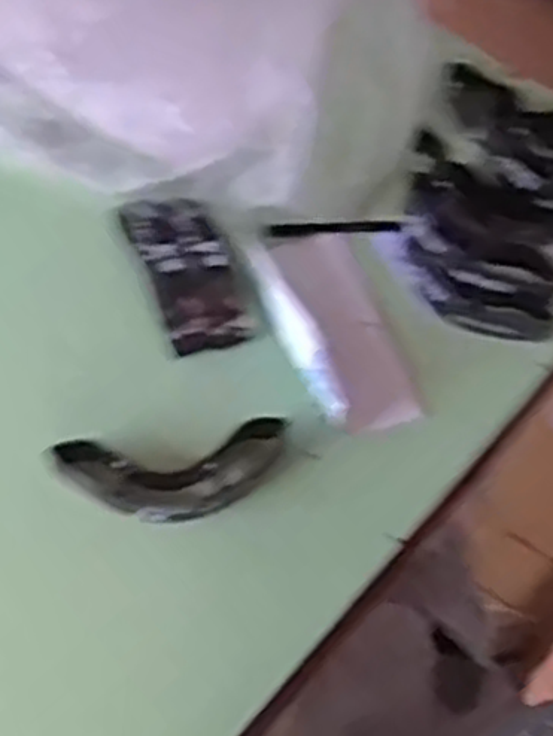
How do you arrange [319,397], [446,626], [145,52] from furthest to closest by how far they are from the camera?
[446,626] > [145,52] > [319,397]

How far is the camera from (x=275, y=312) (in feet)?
2.927

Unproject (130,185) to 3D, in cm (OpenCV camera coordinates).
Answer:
(-13.4, -16.3, 95.0)

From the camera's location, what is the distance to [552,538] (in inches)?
63.61

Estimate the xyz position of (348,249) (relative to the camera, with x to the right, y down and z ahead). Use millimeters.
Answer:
(62, -103, 952)

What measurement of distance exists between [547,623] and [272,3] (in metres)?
1.092

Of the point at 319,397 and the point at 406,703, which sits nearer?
the point at 319,397

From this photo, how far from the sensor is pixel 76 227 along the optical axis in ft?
3.099

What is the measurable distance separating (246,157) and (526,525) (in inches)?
37.11

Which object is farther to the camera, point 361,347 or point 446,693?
point 446,693

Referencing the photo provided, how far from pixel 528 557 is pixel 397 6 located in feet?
3.053

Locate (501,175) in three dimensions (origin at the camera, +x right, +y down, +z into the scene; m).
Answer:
(0.193, -0.164, 0.954)

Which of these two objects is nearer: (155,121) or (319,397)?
(319,397)

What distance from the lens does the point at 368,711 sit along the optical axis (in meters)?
0.974

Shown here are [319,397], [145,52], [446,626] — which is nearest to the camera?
[319,397]

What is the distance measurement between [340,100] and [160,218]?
0.683 ft

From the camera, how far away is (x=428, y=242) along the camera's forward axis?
0.917 m

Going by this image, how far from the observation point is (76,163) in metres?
0.963

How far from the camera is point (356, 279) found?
935mm

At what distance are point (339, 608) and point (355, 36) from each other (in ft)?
1.735

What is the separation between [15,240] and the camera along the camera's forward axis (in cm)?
93.7

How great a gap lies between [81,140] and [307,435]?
0.353 m

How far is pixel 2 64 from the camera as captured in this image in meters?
0.973
